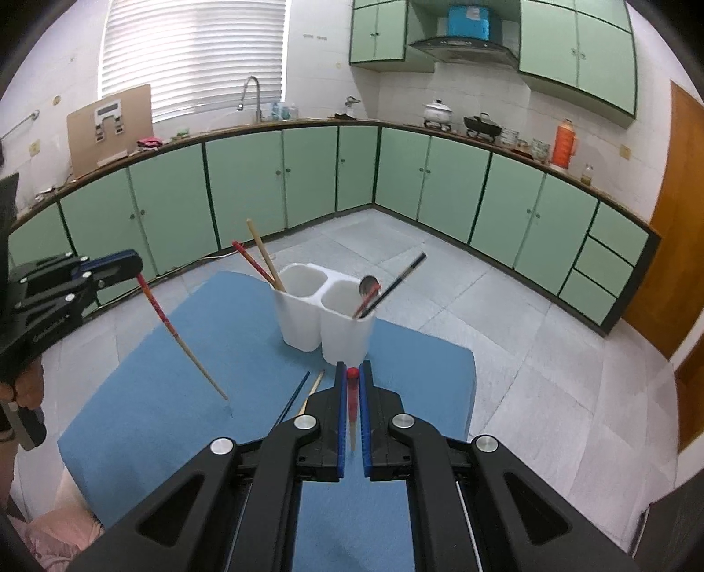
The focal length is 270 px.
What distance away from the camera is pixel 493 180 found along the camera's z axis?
4.599ft

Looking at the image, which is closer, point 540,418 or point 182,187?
point 540,418

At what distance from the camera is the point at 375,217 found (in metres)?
2.130

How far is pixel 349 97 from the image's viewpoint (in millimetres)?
1926

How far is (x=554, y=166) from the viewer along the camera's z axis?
1096 mm

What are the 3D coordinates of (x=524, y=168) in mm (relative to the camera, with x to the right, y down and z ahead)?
(1009, -765, 1210)

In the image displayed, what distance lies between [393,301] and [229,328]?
3.194ft

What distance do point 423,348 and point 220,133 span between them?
56.53 inches

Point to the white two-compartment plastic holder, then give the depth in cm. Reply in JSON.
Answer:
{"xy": [326, 317], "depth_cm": 34.5}

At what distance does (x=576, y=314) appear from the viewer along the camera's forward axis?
1290 millimetres

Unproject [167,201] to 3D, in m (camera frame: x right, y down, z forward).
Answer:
(-0.975, -0.520, 1.119)

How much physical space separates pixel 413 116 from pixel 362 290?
2478 mm

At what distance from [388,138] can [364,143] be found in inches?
7.87

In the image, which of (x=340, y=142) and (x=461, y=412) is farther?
(x=340, y=142)

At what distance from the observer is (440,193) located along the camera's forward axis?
1.744m

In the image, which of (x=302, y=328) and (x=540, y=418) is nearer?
(x=302, y=328)

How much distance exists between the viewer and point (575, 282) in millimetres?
1230

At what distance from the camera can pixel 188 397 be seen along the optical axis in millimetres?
341
